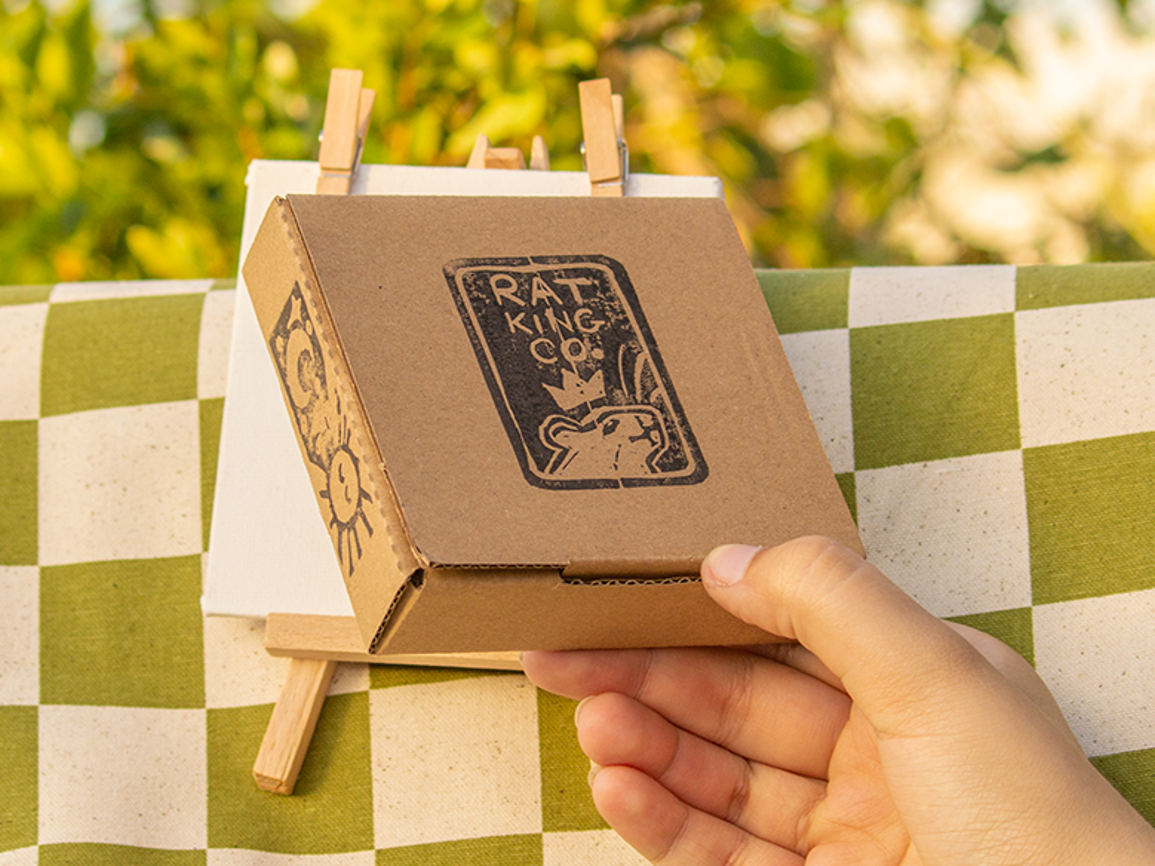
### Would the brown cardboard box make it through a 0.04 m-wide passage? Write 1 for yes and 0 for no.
0

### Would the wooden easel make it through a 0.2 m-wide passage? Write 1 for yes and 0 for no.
1

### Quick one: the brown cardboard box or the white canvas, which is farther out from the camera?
The white canvas lies farther out.

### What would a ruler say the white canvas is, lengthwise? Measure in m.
About 0.111 m.

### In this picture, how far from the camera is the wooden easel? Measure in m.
That's 0.357 m.

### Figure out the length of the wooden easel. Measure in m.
It's 0.166 m long.

